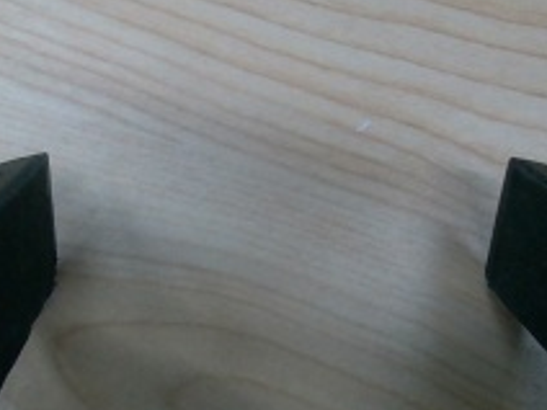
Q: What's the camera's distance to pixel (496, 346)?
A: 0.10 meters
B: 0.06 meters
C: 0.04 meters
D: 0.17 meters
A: A: 0.10 meters
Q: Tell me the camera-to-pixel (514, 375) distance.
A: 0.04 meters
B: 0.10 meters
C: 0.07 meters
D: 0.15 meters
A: B: 0.10 meters
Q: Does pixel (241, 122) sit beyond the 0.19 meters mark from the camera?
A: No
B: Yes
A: A: No
